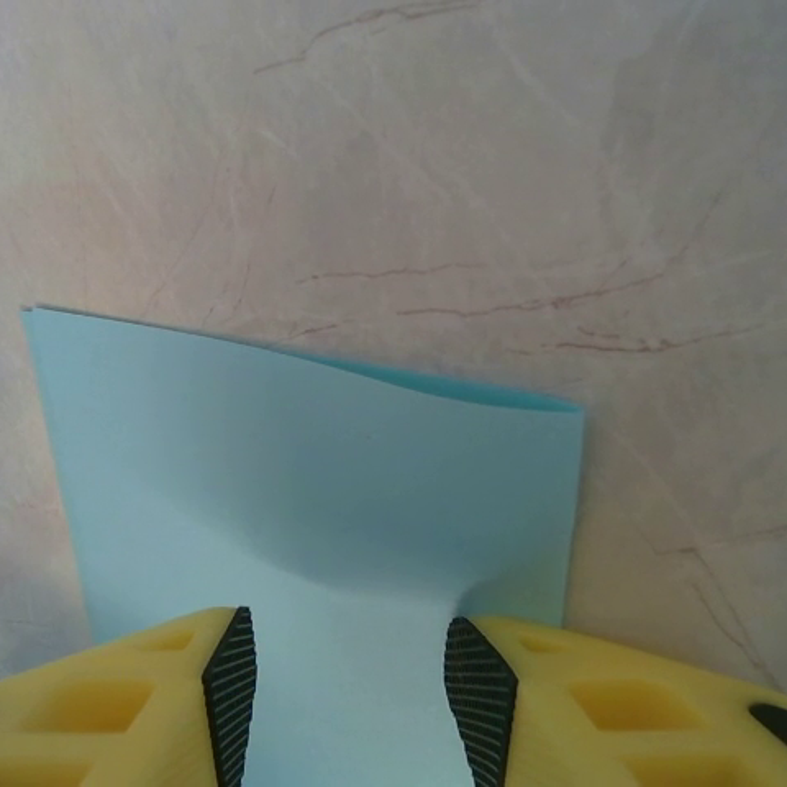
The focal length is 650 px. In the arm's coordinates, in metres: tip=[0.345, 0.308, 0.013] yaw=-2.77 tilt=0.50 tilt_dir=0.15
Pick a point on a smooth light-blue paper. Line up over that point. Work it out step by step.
Smooth light-blue paper: pixel (366, 504)
Where the gripper would land: (377, 616)
Offset right in the image ≈ -0.001 m
Offset up in the image ≈ 0.019 m
Image right, in the arm's axes = (cos(yaw), sin(yaw)) = (cos(-2.77), sin(-2.77)) = (-0.932, -0.363)
Image up, in the arm's axes = (-sin(yaw), cos(yaw)) = (0.363, -0.932)
Move = offset right × image right + offset up × image up = -0.001 × (-0.932, -0.363) + 0.019 × (0.363, -0.932) = (0.008, -0.017) m
Target = tip + move = (0.345, 0.308) + (0.008, -0.017) = (0.353, 0.291) m
Distance to move = √(0.008² + (-0.017)²) = 0.019 m
Lined up already (within 0.02 m)? 0.019 < 0.02, so yes
